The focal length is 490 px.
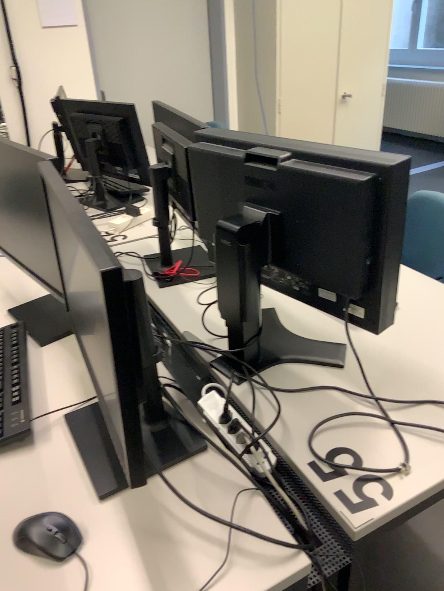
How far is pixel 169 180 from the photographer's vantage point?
152 centimetres

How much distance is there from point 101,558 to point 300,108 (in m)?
3.20

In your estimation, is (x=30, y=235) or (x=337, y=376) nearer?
(x=337, y=376)

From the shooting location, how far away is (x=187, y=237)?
195cm

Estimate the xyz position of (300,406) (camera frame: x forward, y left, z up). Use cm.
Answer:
(107, -17, -26)

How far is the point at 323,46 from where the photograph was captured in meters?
3.29

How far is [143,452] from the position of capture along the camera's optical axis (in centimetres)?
81

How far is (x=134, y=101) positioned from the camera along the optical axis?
347 centimetres

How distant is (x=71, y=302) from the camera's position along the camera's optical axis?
100 centimetres

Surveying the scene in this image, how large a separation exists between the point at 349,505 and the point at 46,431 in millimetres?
628

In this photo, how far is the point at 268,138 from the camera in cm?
113

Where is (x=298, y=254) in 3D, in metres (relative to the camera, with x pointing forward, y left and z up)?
(1.04, -0.16, 0.07)

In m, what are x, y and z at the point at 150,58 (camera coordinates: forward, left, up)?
(3.43, 0.49, 1.62)

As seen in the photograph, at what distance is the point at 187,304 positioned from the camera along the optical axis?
148 centimetres

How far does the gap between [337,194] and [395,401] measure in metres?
0.48

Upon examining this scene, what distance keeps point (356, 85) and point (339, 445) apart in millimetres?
3231

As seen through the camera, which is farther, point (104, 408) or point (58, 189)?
point (58, 189)

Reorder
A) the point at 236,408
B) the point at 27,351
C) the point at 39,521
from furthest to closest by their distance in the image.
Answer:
1. the point at 27,351
2. the point at 236,408
3. the point at 39,521

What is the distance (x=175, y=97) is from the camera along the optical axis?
12.0 feet

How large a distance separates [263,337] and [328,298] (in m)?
0.23

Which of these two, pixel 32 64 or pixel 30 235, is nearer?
pixel 30 235

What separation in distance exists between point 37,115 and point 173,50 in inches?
43.4

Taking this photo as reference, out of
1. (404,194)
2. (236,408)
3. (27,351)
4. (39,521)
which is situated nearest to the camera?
(39,521)
